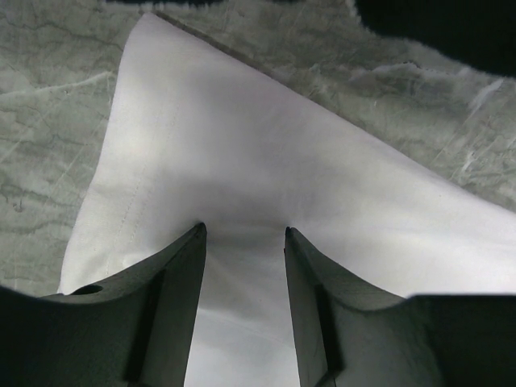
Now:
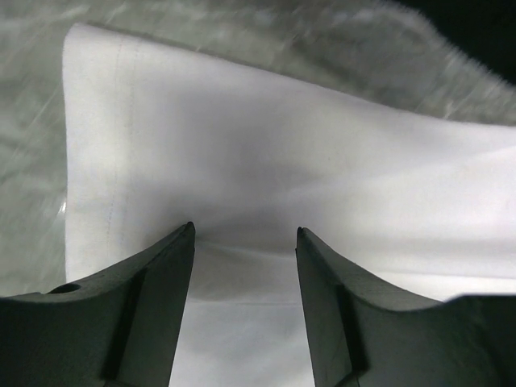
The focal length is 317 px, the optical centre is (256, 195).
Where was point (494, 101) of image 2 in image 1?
out of view
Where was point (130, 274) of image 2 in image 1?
on the gripper
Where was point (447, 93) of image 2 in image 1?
[465, 145]
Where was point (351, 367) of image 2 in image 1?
on the gripper
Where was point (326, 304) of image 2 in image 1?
on the gripper
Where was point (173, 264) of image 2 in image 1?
on the gripper
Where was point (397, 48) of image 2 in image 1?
[416, 102]
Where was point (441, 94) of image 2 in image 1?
[459, 146]
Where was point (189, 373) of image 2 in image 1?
out of view
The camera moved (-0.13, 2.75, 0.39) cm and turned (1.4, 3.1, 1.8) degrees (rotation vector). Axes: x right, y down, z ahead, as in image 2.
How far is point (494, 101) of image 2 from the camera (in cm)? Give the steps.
Match in image 1: out of view, so can't triangulate
Estimated depth ≈ 16.6 cm
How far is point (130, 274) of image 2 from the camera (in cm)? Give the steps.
Match in image 1: it moves with the camera, so can't triangulate
Estimated depth ≈ 8.7 cm
